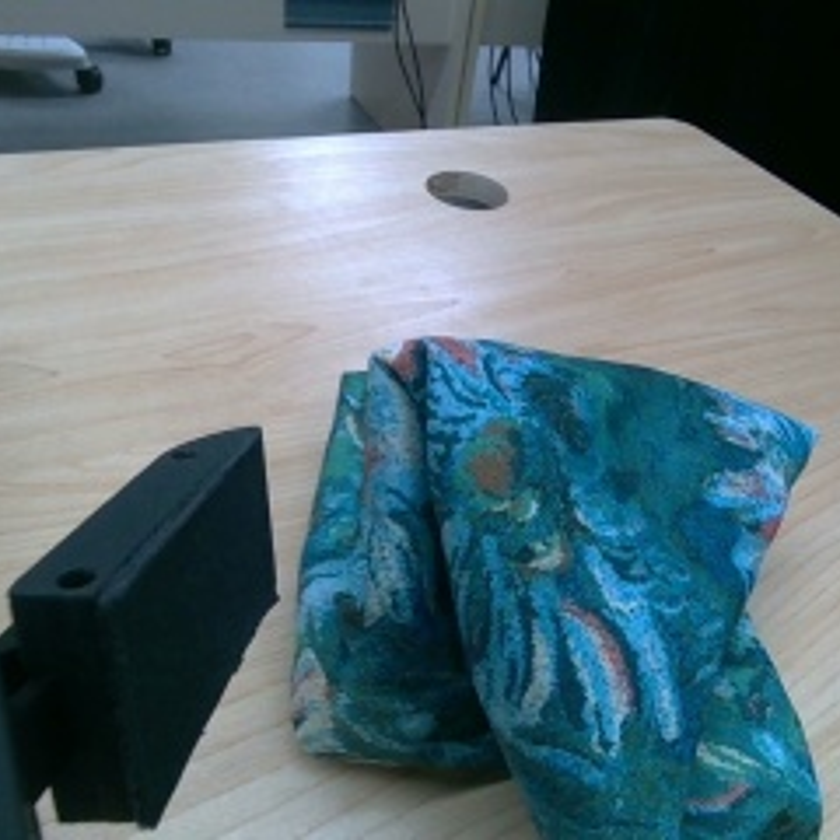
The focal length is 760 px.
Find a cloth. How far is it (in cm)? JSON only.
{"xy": [554, 488], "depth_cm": 15.7}
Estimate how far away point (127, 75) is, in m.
1.87
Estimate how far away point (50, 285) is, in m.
0.32
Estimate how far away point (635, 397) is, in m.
0.20
